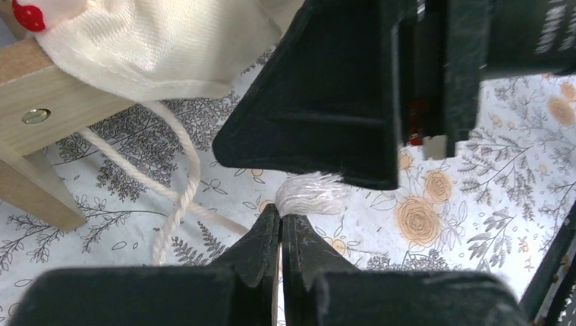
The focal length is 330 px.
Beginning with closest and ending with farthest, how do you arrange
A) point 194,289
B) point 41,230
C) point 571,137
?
point 194,289 → point 41,230 → point 571,137

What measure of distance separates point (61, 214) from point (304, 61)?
0.155 m

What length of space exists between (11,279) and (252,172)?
15.6 cm

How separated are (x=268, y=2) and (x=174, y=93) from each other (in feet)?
0.219

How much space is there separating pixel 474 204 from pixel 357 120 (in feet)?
0.788

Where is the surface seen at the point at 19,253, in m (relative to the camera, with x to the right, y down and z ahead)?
(-0.157, 0.053, 0.188)

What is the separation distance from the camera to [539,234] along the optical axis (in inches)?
11.80

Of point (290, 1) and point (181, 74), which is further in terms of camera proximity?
point (290, 1)

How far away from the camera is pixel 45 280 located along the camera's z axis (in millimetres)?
33

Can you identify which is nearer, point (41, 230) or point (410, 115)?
point (410, 115)

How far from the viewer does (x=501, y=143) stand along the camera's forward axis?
1.084 ft

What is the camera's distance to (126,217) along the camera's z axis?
21.1cm

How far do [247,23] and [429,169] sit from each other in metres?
0.224

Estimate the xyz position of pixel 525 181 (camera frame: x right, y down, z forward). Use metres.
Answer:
(0.237, 0.019, 0.320)

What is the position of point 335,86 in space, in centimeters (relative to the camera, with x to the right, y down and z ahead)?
(1.7, -2.7, 11.4)

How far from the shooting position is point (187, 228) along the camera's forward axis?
21.9 cm

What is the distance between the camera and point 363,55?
106 mm

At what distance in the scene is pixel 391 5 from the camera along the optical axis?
0.278 feet

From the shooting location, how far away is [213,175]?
0.237 m

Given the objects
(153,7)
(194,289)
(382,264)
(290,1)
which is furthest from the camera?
(382,264)

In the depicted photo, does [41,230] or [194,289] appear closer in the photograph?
[194,289]

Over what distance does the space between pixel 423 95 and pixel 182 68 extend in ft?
0.298

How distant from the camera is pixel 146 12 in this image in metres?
0.116
